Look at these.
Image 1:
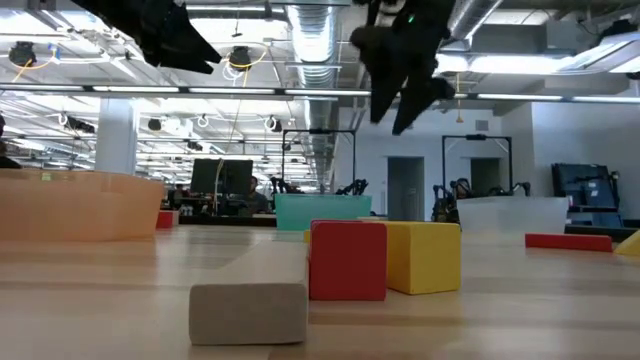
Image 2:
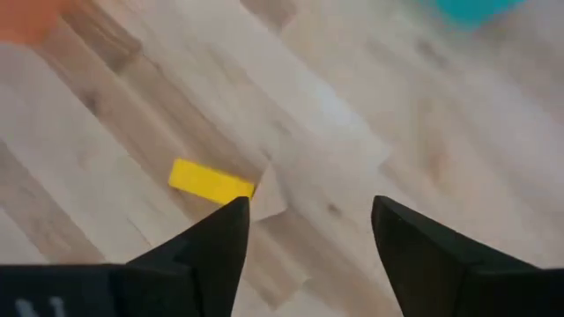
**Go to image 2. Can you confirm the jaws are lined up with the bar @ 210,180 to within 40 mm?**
no

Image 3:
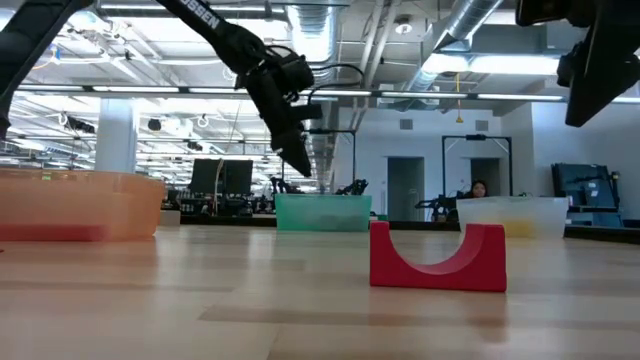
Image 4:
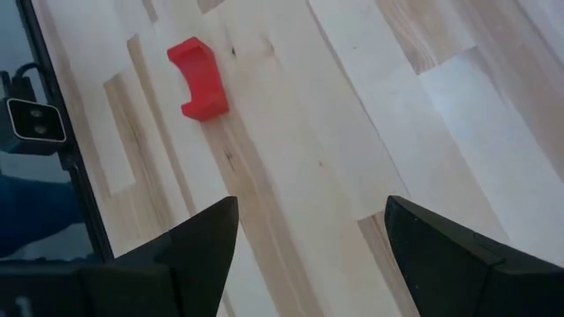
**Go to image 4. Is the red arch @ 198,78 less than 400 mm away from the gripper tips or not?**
yes

